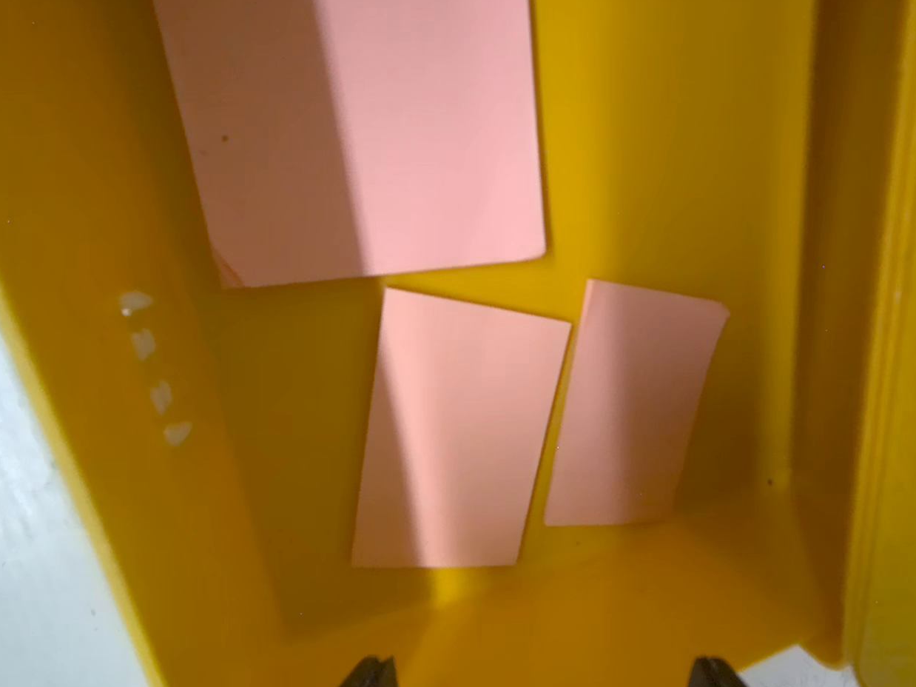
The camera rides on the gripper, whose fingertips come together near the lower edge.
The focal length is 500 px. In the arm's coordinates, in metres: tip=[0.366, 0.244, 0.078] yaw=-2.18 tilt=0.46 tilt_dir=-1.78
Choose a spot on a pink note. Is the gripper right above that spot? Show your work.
Pink note: pixel (650, 335)
Where the gripper would land: (443, 514)
Error right in the image ≈ 0.071 m
Error up in the image ≈ 0.048 m
Image right, in the arm's axes = (cos(yaw), sin(yaw)) = (cos(-2.18), sin(-2.18)) = (-0.572, -0.820)
Image up, in the arm's axes = (-sin(yaw), cos(yaw)) = (0.820, -0.572)
Move = error right × image right + error up × image up = 0.071 × (-0.572, -0.820) + 0.048 × (0.820, -0.572) = (-0.001, -0.086) m
Goal = tip + move = (0.366, 0.244) + (-0.001, -0.086) = (0.365, 0.158) m
Distance to move = √((-0.001)² + (-0.086)²) = 0.086 m
Lined up (within 0.02 m)? 0.086 ≥ 0.02, so no
